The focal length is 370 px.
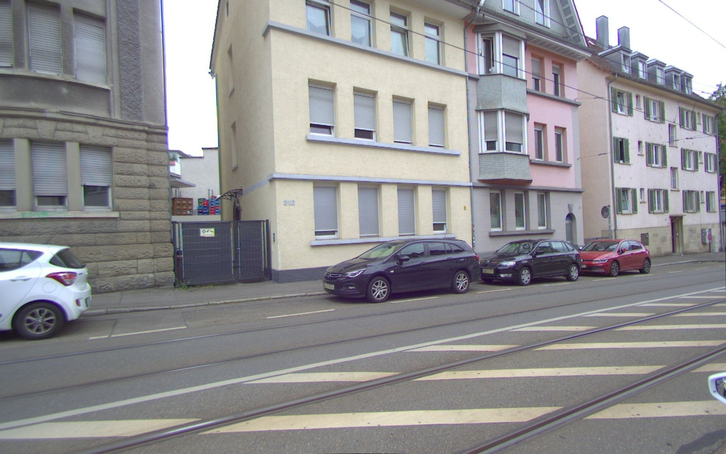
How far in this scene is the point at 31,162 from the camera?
886cm

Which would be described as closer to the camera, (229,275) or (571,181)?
(229,275)

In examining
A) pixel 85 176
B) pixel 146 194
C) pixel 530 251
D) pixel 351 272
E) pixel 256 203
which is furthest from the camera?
pixel 256 203

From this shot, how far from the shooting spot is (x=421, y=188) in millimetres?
14625

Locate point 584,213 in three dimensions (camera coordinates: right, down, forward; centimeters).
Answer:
(1353, -99, 2304)

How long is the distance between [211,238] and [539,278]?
35.9 feet

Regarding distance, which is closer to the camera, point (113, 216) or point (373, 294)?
point (373, 294)

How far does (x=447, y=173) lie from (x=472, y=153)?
5.76 ft

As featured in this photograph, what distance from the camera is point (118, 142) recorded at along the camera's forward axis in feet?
32.0

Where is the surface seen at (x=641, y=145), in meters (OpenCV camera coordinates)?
(17.93, -5.27, 24.21)

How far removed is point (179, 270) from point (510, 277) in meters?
10.1

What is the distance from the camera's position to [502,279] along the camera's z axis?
12.9 meters

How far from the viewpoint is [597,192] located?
73.2 feet

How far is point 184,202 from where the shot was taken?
24045 millimetres

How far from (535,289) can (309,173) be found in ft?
25.0

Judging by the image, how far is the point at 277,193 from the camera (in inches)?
458

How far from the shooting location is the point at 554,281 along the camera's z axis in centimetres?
1205

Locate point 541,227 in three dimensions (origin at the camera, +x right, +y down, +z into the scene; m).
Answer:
(8.71, -0.13, 18.44)

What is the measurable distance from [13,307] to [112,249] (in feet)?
13.3

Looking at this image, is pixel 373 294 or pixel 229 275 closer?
pixel 373 294

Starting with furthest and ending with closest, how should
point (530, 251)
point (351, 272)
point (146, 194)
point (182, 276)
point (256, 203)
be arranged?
point (256, 203) → point (530, 251) → point (182, 276) → point (146, 194) → point (351, 272)

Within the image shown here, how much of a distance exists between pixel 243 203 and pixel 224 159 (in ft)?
13.6

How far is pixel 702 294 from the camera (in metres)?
8.98
